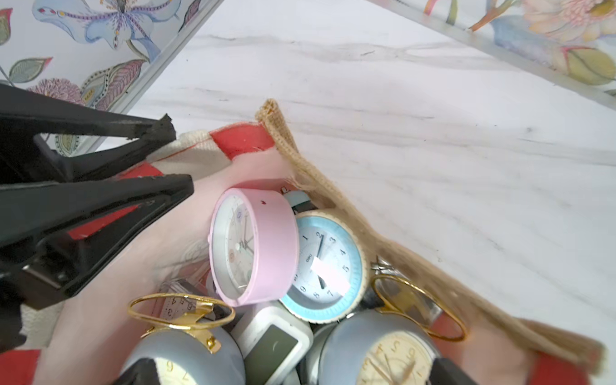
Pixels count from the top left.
| the point at (198, 44) z-depth | 50.5 centimetres |
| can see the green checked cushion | NO |
| the point at (132, 137) z distance from camera | 14.9 centimetres |
| pixel of the pink clock | (258, 241) |
